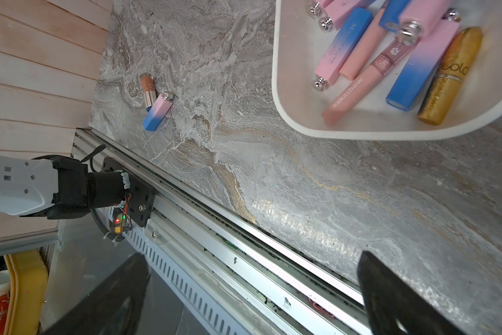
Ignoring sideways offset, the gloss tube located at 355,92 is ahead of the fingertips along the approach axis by 15 centimeters.
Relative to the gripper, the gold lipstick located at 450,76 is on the right.
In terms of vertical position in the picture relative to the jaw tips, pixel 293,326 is further down.
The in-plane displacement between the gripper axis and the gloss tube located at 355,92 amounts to 10 centimeters to the right and 3 centimeters up.
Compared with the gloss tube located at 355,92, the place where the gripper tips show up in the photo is lower.
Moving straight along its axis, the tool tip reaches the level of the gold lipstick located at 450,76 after 12 centimeters.
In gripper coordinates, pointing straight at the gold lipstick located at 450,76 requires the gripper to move up.
